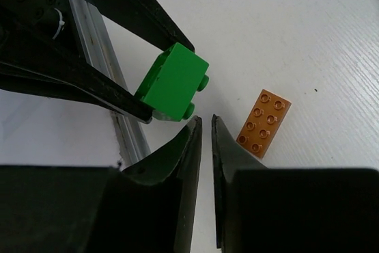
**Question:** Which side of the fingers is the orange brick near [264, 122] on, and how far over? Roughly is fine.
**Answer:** 5 cm right

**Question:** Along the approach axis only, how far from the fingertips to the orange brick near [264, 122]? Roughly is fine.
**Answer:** 7 cm

